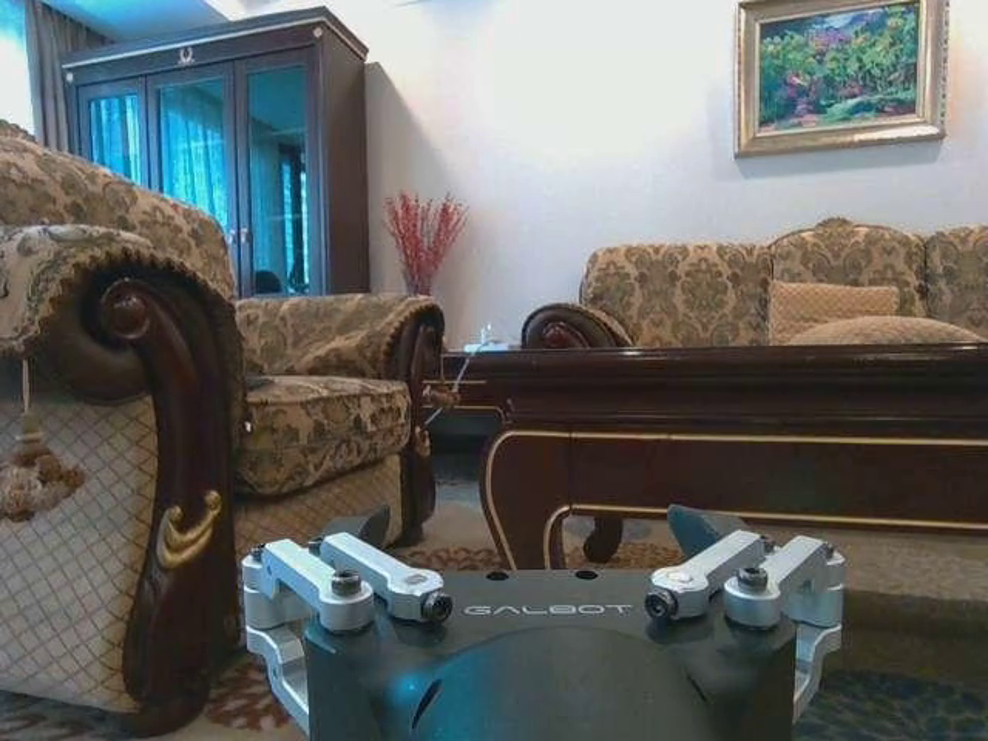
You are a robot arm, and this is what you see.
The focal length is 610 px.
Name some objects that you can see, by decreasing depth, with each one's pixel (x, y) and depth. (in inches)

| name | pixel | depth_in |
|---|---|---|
| curtain | [51, 34] | 123.6 |
| red branch decoration | [423, 233] | 114.0 |
| dark wooden cabinet | [258, 125] | 112.0 |
| gold framed painting | [812, 74] | 99.3 |
| beige cushion | [795, 307] | 87.4 |
| beige cushion | [862, 329] | 69.5 |
| patterned sofa | [919, 604] | 46.3 |
| beige cushion | [307, 431] | 40.0 |
| patterned armchair | [158, 426] | 31.5 |
| dark wooden coffee table | [860, 436] | 26.3 |
| beige tassel | [33, 480] | 24.0 |

